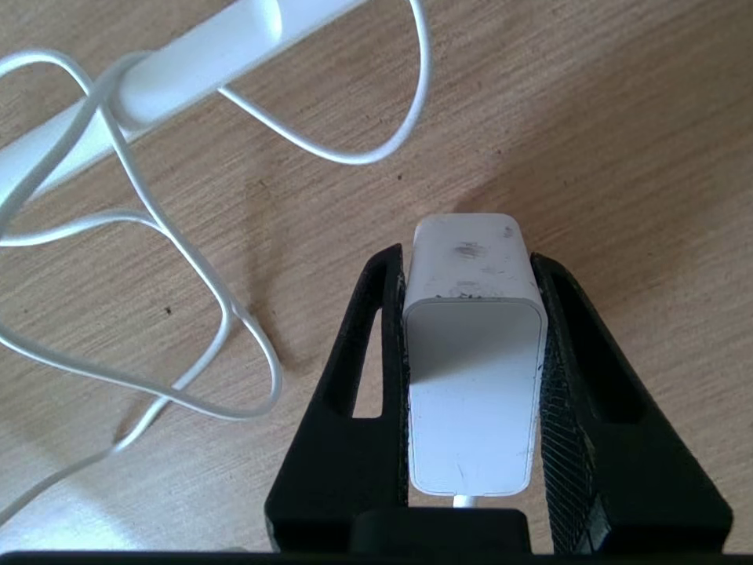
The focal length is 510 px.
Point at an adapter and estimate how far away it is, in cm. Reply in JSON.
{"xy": [474, 344], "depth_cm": 10.4}
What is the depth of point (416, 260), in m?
0.119
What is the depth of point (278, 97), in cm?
14.3
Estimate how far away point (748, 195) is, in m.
0.134
